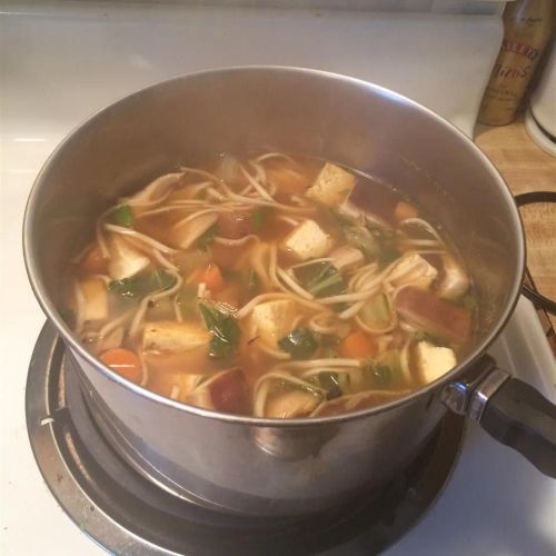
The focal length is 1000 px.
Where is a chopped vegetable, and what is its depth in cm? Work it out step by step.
Pixel: (434, 315)
Opposite edges: (396, 296), (470, 333)
Span in pixels = √((470 − 396)² + (333 − 296)²) = 83 px
True span ≈ 4.1 cm
Distance from the camera = focal length × true span ÷ span in pixels = 1000 × 4.1 ÷ 83 = 49.4 cm
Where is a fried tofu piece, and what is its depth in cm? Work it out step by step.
Pixel: (175, 336)
Opposite edges: (142, 336), (209, 336)
Span in pixels = 209 − 142 = 67 px
True span ≈ 3.1 cm
Distance from the camera = focal length × true span ÷ span in pixels = 1000 × 3.1 ÷ 67 = 46.3 cm
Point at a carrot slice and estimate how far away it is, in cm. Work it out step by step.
Pixel: (123, 363)
Opposite edges: (105, 351), (141, 375)
Span in pixels = √((141 − 105)² + (375 − 351)²) = 43 px
True span ≈ 2.0 cm
Distance from the camera = focal length × true span ÷ span in pixels = 1000 × 2.0 ÷ 43 = 46.5 cm
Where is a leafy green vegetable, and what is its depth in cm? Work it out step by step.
Pixel: (142, 284)
Opposite edges: (109, 289), (175, 278)
Span in pixels = √((175 − 109)² + (289 − 278)²) = 67 px
True span ≈ 3.3 cm
Distance from the camera = focal length × true span ÷ span in pixels = 1000 × 3.3 ÷ 67 = 49.3 cm
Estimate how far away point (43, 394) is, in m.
0.447
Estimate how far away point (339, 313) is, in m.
0.492
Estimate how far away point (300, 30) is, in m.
0.519
